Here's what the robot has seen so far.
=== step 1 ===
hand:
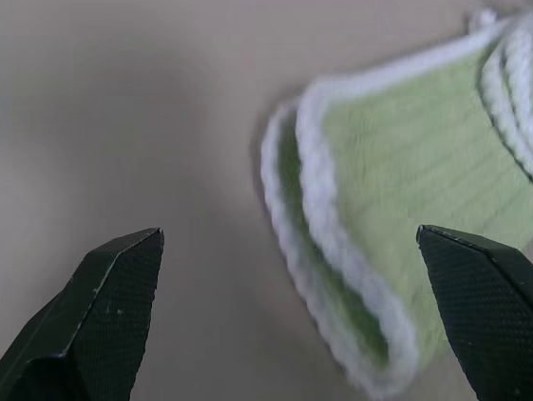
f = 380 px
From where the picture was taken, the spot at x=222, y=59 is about 13.9 cm away.
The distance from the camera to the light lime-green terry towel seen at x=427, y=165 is 17.1 cm.
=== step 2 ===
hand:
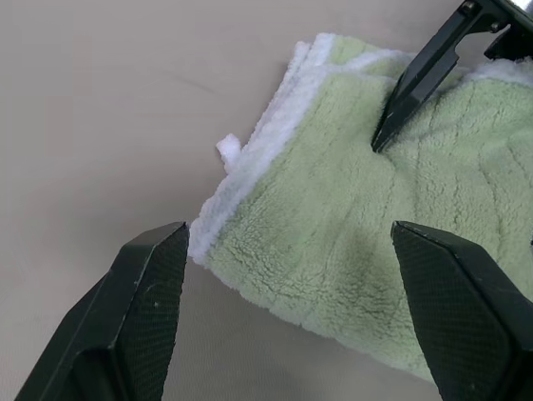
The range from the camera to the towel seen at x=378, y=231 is 13.1 cm.
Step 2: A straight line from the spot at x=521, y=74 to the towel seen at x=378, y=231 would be 10.6 cm long.
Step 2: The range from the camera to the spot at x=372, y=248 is 12.6 cm.
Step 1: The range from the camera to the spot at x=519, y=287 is 6.6 cm.
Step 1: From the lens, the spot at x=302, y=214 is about 13.1 cm away.
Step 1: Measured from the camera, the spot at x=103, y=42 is 12.1 cm away.
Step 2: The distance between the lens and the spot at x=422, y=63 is 16.3 cm.
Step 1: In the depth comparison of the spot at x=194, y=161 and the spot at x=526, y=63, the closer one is the spot at x=194, y=161.
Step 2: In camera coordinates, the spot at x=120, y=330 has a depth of 5.9 cm.
